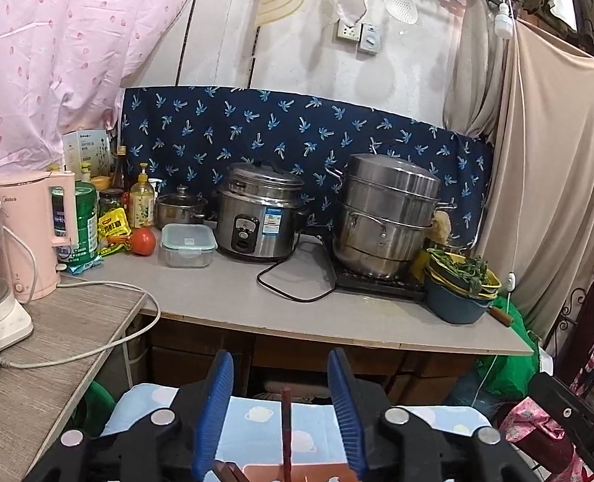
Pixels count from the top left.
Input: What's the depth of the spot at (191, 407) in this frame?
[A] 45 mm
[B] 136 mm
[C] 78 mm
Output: [C]
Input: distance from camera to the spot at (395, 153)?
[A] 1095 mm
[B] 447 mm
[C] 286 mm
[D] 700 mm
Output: [A]
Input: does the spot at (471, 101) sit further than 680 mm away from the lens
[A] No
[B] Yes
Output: [B]
